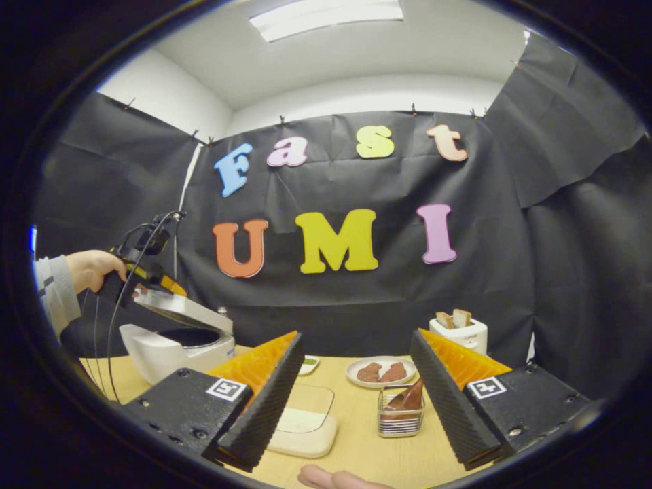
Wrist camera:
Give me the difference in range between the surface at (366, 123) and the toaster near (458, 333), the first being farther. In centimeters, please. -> approx. 66.3 cm
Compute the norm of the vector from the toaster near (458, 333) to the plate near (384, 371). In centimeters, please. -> approx. 26.4 cm
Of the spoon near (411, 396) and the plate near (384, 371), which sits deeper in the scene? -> the plate
